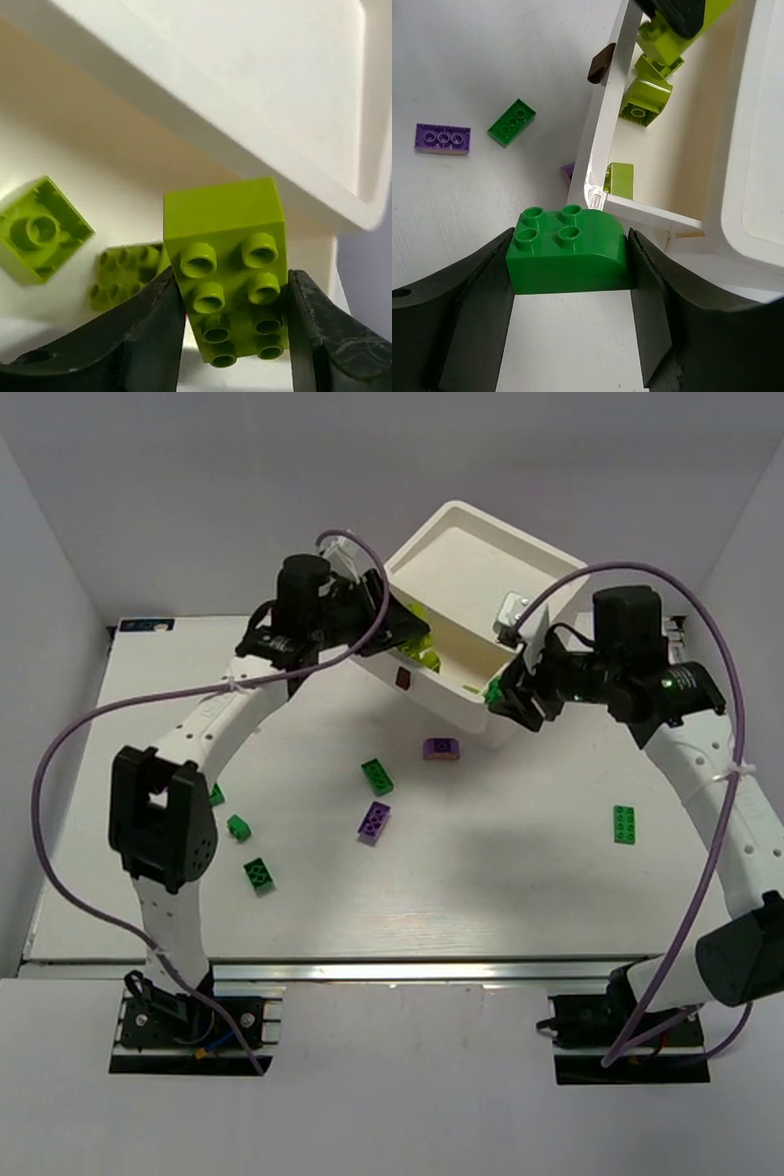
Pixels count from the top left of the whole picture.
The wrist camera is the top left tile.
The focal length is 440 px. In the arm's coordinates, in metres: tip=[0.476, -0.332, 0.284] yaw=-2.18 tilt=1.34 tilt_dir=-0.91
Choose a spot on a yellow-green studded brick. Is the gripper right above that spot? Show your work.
Yellow-green studded brick: at (228, 254)
Going straight down, the gripper lands at: (85, 301)
Gap right in the image ≈ -0.026 m, ignoring height (the point only appears right of the landing spot because of the viewpoint)
Gap up in the image ≈ 0.000 m
Image right, in the arm's axes = (cos(yaw), sin(yaw)) = (cos(-2.18), sin(-2.18)) = (-0.572, -0.820)
Image up, in the arm's axes = (-sin(yaw), cos(yaw)) = (0.820, -0.572)
Move = gap right × image right + gap up × image up = -0.026 × (-0.572, -0.820) + 0.000 × (0.820, -0.572) = (0.015, 0.021) m
New position = tip + move = (0.476, -0.332) + (0.015, 0.021) = (0.491, -0.311) m
Length of the move = √(0.015² + 0.021²) = 0.026 m
Lined up (within 0.02 m)? 0.026 ≥ 0.02, so no
